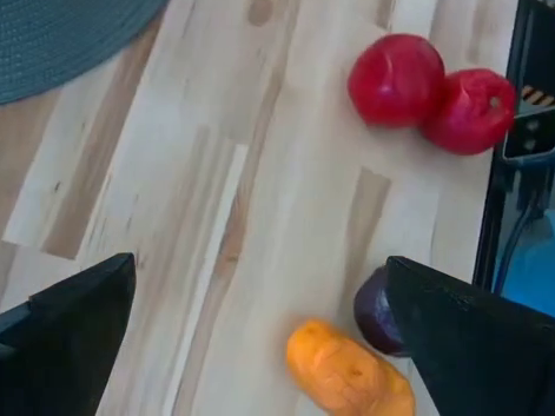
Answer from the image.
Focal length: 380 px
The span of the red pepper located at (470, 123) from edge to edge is two inches.
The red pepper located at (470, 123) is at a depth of eleven inches.
